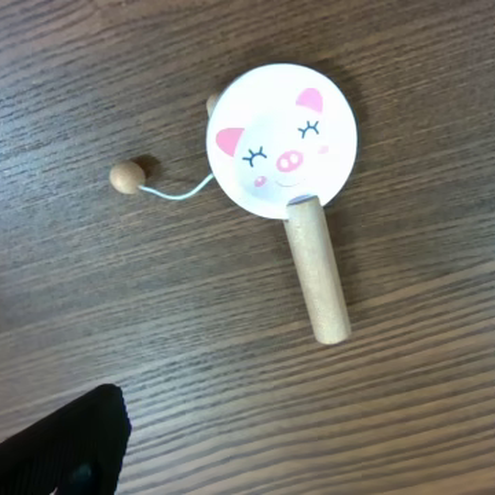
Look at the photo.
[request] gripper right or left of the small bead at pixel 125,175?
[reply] Right
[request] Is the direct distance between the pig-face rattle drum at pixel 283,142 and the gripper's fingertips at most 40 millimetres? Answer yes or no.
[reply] No
